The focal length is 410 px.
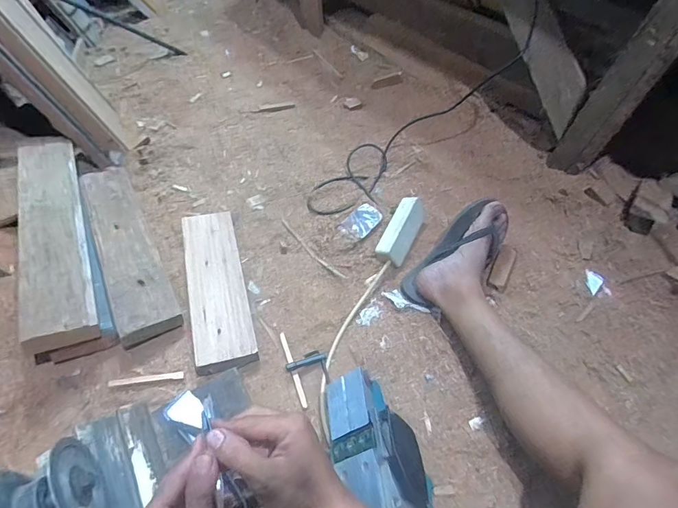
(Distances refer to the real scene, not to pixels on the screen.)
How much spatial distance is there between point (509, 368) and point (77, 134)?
1187mm

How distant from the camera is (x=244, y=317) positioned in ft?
2.541

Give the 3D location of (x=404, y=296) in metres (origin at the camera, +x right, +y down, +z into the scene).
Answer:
(0.133, 0.085, 0.822)

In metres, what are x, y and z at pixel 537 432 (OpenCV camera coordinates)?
(0.273, 0.246, 0.559)

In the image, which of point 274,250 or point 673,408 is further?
point 274,250

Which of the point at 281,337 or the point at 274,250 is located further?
the point at 274,250

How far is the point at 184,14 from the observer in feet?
6.794

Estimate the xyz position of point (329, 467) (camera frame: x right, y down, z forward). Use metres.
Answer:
(-0.009, 0.186, 0.353)

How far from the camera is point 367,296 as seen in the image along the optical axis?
2.730 ft

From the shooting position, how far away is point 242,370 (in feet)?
2.440

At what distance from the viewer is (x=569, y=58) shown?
0.870m

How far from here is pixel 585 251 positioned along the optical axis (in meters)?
0.866

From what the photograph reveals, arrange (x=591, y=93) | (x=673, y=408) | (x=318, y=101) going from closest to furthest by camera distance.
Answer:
(x=673, y=408) < (x=591, y=93) < (x=318, y=101)

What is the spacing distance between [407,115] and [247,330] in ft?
2.757

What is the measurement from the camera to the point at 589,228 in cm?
88.7

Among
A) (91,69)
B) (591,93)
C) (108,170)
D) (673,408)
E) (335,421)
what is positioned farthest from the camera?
(91,69)

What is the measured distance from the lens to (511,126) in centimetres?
111.8

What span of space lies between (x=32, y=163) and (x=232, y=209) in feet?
1.608

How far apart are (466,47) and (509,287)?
31.36 inches

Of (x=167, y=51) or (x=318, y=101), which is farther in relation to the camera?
(x=167, y=51)

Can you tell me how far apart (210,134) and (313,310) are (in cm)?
73.0

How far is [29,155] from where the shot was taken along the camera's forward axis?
100.6cm

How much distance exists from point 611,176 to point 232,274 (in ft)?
2.902
